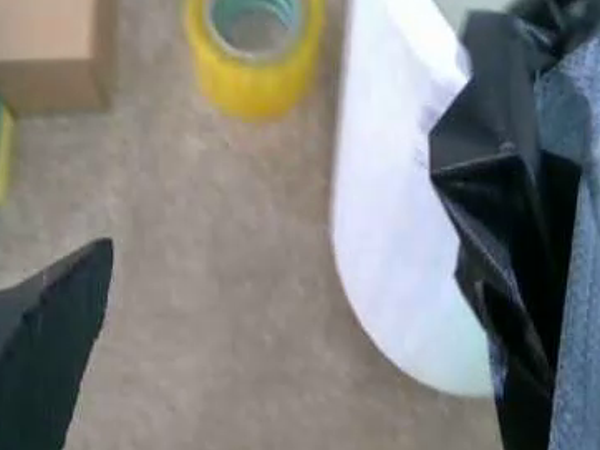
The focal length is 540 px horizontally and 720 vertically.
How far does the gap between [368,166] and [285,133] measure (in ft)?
0.670

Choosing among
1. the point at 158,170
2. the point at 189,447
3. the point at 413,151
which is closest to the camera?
the point at 413,151

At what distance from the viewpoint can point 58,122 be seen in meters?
0.476

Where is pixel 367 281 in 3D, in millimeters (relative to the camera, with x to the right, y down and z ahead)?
(47, 30, 376)

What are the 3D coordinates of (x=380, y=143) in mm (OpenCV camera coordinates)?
(40, -30, 274)

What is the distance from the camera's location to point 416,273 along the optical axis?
1.027 ft

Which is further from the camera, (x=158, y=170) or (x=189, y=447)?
(x=158, y=170)

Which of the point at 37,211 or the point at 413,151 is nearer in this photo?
the point at 413,151

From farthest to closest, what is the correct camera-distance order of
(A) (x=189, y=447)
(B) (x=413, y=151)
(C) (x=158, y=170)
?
(C) (x=158, y=170) > (A) (x=189, y=447) > (B) (x=413, y=151)

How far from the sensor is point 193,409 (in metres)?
0.405

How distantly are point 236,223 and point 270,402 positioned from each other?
119 millimetres

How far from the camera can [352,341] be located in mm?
434

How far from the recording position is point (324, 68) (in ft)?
1.709

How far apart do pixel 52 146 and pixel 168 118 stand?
0.337 feet

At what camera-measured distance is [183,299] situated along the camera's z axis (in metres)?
0.433

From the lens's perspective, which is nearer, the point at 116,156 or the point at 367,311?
the point at 367,311

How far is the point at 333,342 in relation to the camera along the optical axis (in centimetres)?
43.2

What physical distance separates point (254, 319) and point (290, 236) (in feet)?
0.209

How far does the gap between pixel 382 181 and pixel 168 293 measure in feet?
0.713

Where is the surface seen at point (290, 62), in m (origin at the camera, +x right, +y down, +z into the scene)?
(-0.008, -0.104, 0.470)

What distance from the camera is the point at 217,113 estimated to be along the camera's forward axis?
494 millimetres

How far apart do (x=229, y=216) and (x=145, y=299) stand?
0.088 metres

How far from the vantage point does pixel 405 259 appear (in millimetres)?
312
